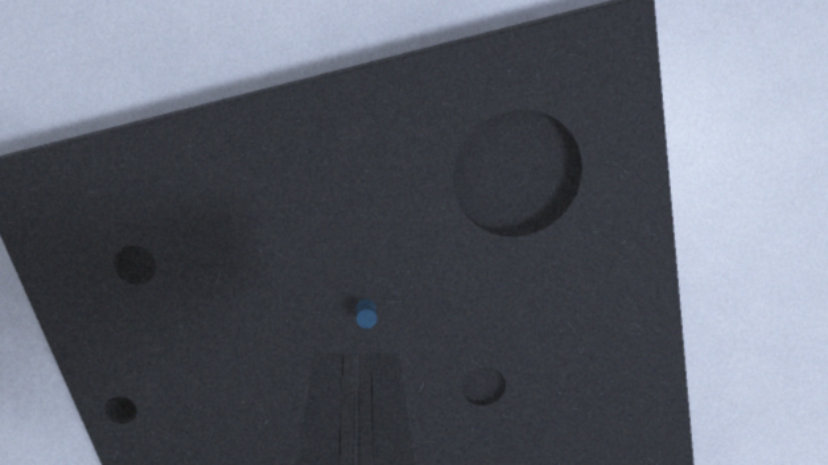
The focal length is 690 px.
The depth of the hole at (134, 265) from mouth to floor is 0.3 in.
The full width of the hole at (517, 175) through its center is 1.5 in.
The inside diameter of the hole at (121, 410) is 0.4 in.
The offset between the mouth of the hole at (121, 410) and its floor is 0.5 in.
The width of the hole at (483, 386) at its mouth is 0.6 in.
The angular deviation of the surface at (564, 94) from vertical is 90°.
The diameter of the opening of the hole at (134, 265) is 0.5 in.
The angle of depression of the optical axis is 72°.
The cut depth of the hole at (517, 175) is 0.3 in.
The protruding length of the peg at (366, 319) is 0.3 in.
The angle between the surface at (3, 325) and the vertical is 90°.
